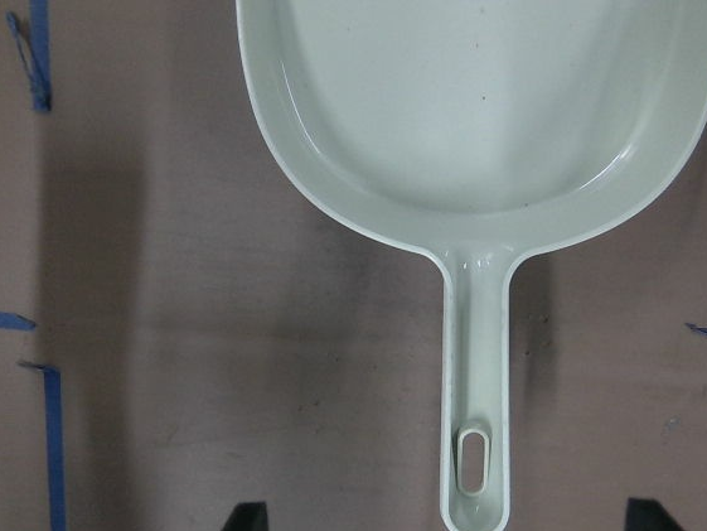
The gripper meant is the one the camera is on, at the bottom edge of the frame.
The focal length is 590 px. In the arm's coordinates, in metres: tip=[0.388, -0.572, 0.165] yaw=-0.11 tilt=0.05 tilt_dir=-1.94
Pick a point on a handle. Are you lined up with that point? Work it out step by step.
Handle: at (475, 418)
Where the gripper would land: (426, 353)
Offset right in the picture ≈ 0.019 m
Offset up in the picture ≈ -0.010 m
Picture right, in the arm's axes = (cos(yaw), sin(yaw)) = (cos(-0.11), sin(-0.11)) = (0.994, -0.110)
Picture up, in the arm's axes = (-sin(yaw), cos(yaw)) = (0.110, 0.994)
Move = offset right × picture right + offset up × picture up = 0.019 × (0.994, -0.110) + (-0.010) × (0.110, 0.994) = (0.018, -0.012) m
Target = tip + move = (0.388, -0.572) + (0.018, -0.012) = (0.406, -0.584) m
Distance to move = √(0.018² + (-0.012)²) = 0.022 m
Lined up (within 0.02 m)? 0.022 ≥ 0.02, so no
